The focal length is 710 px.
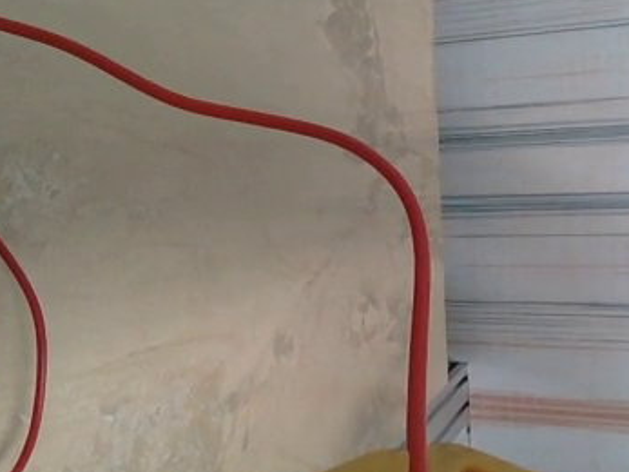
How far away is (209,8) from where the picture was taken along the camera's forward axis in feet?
1.200

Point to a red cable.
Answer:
[241, 115]

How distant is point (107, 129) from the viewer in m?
0.304

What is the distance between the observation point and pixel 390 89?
582 mm

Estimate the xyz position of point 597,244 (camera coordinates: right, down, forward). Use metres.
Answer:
(0.294, 0.009, 0.704)

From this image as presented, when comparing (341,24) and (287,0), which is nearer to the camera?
(287,0)

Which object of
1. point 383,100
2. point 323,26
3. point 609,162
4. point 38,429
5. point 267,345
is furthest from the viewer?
point 609,162

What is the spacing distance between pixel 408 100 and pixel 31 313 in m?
0.425

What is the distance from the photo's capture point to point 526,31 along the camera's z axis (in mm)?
712

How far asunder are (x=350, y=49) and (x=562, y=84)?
29.6 cm

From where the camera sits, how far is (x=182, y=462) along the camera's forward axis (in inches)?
13.71

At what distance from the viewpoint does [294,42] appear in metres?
0.442

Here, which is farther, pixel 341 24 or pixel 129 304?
pixel 341 24

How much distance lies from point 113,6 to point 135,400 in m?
0.168

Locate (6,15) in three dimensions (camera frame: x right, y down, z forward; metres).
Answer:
(-0.107, -0.078, 0.261)

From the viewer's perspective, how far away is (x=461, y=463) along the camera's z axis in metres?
0.083

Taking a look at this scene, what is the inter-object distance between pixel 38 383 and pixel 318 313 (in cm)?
22.2

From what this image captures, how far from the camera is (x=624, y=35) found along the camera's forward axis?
2.199 ft
